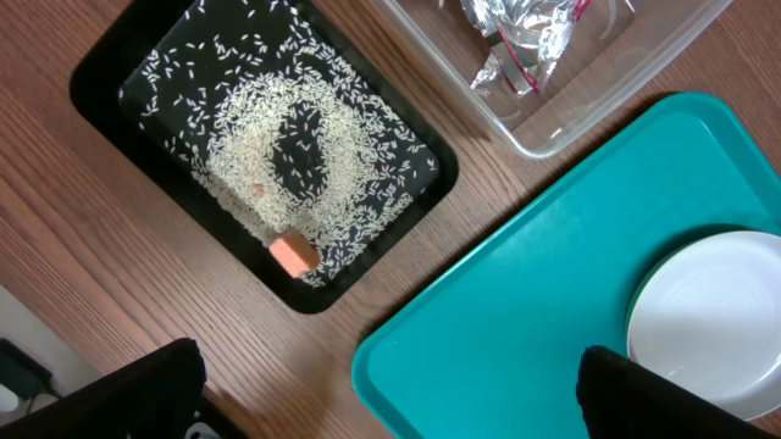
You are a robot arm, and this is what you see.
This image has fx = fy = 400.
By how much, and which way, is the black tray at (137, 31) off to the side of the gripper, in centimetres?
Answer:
left by 20.0 cm
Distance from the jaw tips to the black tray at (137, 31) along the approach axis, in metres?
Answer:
0.271 m
